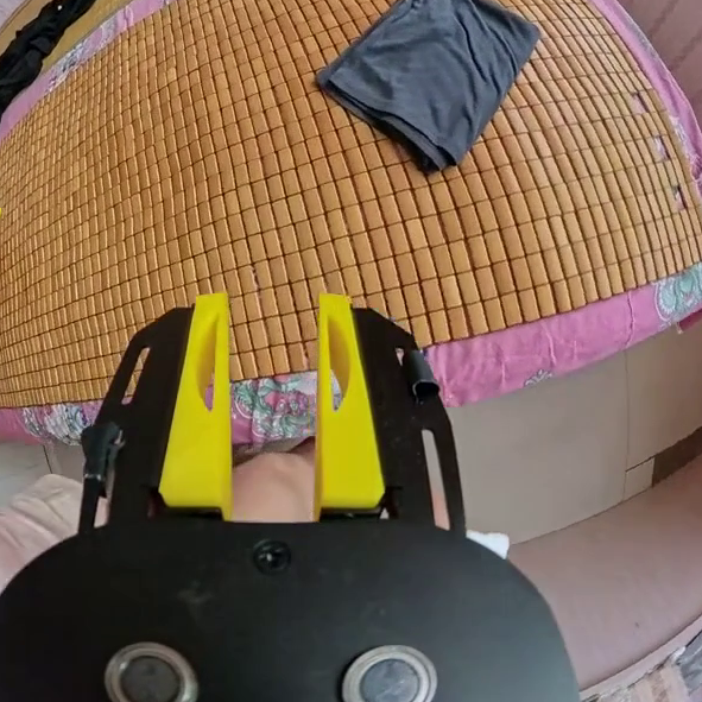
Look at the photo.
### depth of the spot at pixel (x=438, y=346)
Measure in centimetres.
42.9 cm.

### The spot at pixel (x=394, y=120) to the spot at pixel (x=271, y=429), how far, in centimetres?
46.3 cm.

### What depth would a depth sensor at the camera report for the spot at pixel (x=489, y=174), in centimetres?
38.8 cm.

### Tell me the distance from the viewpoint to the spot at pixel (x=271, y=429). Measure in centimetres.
48.0 cm.

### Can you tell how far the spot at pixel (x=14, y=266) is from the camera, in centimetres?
51.8 cm.

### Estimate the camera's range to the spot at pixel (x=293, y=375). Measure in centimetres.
45.9 cm.

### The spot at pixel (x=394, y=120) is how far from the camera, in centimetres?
37.0 cm.

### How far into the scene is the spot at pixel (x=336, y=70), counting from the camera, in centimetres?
37.5 cm.

